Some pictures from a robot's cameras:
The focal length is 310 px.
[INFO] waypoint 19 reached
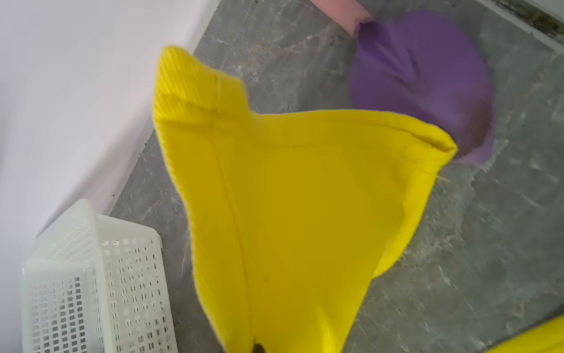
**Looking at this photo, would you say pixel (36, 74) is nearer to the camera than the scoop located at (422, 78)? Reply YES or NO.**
NO.

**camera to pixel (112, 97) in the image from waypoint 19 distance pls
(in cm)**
39.3

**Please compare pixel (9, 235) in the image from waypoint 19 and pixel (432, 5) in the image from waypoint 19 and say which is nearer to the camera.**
pixel (432, 5) in the image from waypoint 19

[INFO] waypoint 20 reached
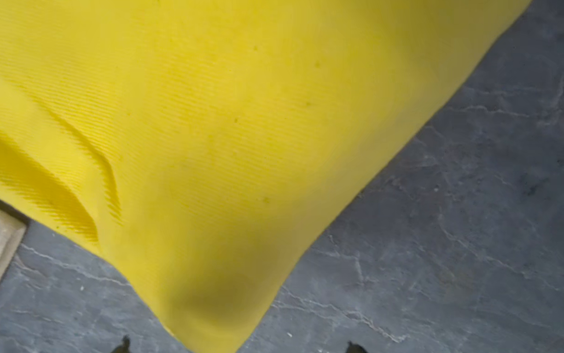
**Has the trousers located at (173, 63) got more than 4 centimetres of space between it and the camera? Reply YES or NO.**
YES.

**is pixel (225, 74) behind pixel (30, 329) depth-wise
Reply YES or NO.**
NO.

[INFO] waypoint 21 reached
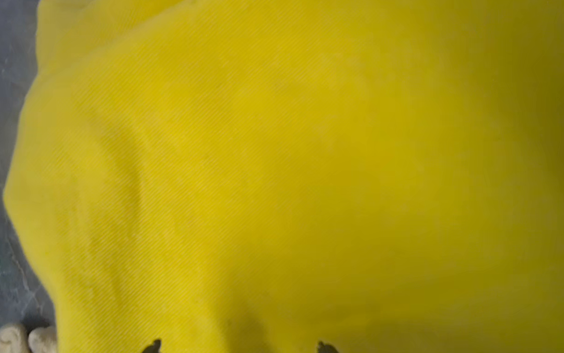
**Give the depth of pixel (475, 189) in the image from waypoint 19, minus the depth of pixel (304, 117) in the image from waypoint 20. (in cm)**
11.6

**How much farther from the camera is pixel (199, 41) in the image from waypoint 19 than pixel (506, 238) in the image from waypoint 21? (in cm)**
25.1

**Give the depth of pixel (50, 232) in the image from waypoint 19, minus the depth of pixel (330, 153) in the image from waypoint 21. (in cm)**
25.5

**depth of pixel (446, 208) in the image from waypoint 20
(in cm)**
15.6

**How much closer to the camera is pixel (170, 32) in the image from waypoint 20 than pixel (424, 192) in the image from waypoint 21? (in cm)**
2.2

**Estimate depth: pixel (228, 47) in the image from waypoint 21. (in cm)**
12.5

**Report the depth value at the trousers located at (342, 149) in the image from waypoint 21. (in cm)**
12.6

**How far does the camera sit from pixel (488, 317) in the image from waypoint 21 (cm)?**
11.4

